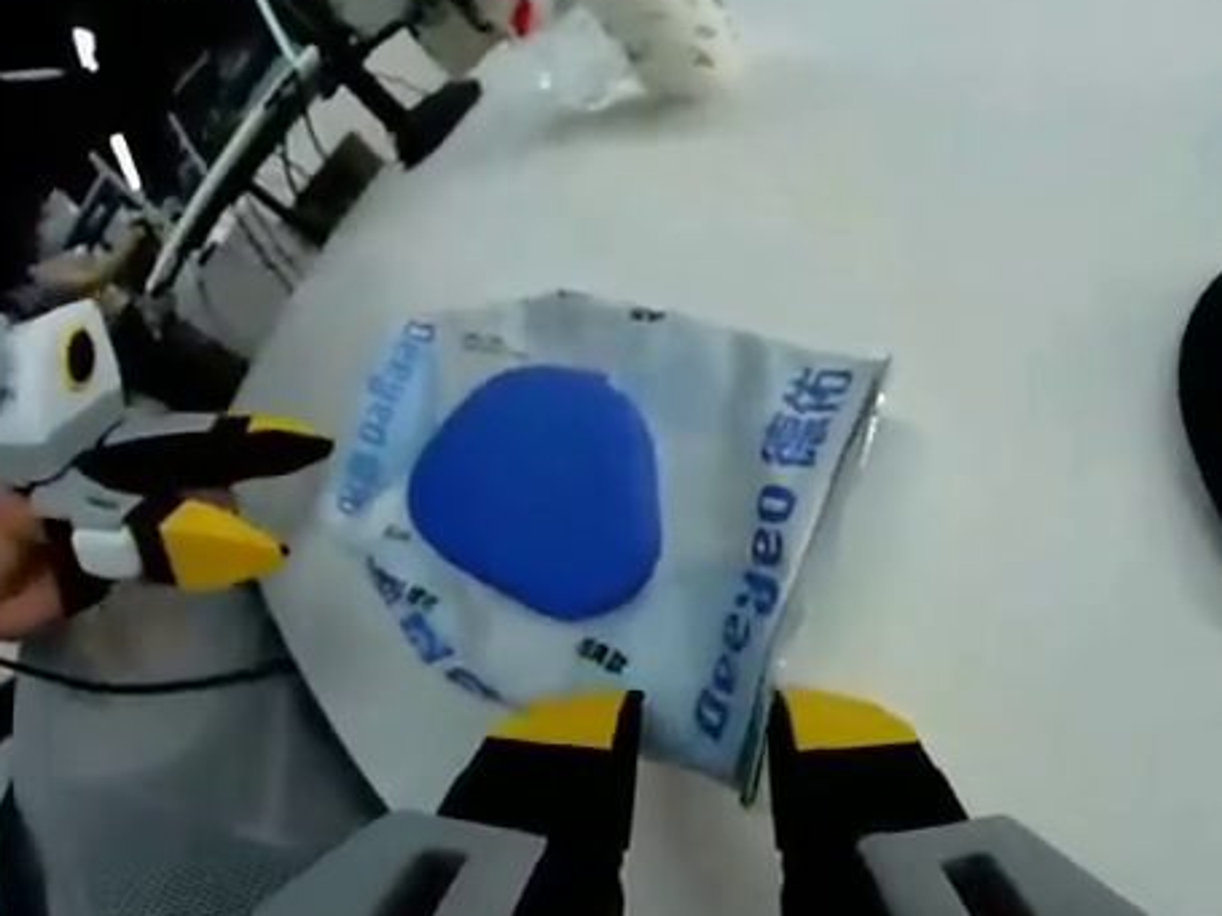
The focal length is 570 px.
The camera depth at the blue disc near 535,482 is 16.6 centimeters.
The width across the blue disc near 535,482 works out to 7.0 centimeters.
